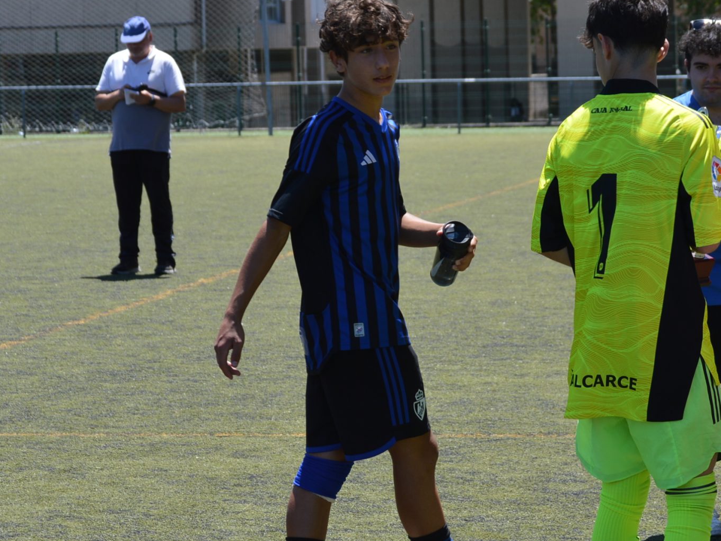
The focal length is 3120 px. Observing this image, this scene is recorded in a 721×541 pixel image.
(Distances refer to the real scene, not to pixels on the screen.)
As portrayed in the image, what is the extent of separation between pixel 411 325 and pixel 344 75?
1127 centimetres

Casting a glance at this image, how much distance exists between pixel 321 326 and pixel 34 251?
20166mm

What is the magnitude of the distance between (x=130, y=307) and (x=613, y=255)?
47.1 feet

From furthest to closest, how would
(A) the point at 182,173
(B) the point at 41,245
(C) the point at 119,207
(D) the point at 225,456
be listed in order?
(A) the point at 182,173, (B) the point at 41,245, (C) the point at 119,207, (D) the point at 225,456

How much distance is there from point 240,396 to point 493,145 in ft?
140

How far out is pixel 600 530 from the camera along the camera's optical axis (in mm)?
8148

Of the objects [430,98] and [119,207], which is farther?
[430,98]

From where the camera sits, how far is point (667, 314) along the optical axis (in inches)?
313

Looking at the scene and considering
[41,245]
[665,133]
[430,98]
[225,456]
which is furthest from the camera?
[430,98]

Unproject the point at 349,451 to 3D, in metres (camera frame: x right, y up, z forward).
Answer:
(-0.03, -0.51, 8.76)

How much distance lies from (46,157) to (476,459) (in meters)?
42.9

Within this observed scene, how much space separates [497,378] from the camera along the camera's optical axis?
54.6 ft

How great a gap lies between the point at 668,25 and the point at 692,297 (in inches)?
27.8

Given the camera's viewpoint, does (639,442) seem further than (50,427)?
No

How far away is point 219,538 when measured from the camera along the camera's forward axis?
36.4 ft

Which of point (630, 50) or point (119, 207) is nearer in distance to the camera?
point (630, 50)

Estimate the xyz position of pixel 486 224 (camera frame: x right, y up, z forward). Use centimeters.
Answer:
(126, 47, 3133)

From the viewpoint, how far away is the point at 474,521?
1137 cm

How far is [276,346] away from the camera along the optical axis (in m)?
18.9

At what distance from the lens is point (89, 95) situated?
7849cm

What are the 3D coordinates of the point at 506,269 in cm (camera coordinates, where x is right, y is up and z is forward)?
(119, 1, 2538)

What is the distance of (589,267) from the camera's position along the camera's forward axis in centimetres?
804

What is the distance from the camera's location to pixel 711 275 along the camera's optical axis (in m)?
11.0
